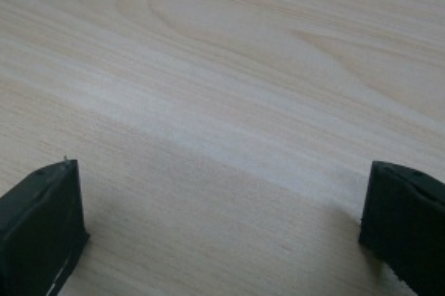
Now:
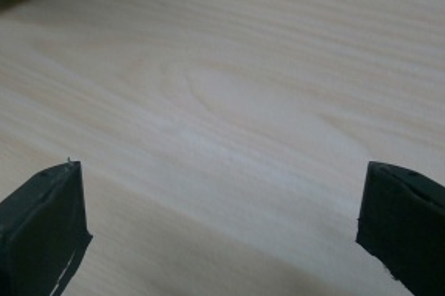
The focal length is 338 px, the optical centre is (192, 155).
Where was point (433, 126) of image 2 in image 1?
[410, 40]
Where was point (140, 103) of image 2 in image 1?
[95, 21]
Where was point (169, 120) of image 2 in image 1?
[127, 37]
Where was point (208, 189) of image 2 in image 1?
[170, 104]
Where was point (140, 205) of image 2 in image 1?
[92, 122]
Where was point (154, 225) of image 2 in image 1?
[108, 141]
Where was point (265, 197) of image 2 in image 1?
[233, 110]
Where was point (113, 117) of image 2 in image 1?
[65, 35]
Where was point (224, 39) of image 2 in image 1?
out of view
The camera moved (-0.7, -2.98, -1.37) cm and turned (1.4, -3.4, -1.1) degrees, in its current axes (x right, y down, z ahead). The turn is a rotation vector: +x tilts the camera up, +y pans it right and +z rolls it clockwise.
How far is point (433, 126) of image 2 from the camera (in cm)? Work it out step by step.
Match in image 1: (410, 40)
Lens distortion: small
With the camera's turn undone = (410, 40) rotated by (-1.4, 3.4, 1.1) degrees = (440, 49)
Parallax in y = 49 - 126 = -77 px
Pixels from centre = 49 - 155 = -106 px
Depth = (focal length * move down - pixels from centre * move ahead) / parallax = (338 * (-2.98) - (-106) * (-1.37)) / (-77) = (-1007.24 - 145.22) / (-77) = -1152.46 / (-77) = 15.0 cm
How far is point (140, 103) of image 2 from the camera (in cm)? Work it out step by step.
Match in image 1: (95, 21)
Lens distortion: small
With the camera's turn undone = (95, 21) rotated by (-1.4, 3.4, 1.1) degrees = (120, 31)
Parallax in y = 31 - 103 = -72 px
Pixels from centre = 31 - 155 = -124 px
Depth = (focal length * move down - pixels from centre * move ahead) / parallax = (338 * (-2.98) - (-124) * (-1.37)) / (-72) = (-1007.24 - 169.88) / (-72) = -1177.12 / (-72) = 16.3 cm
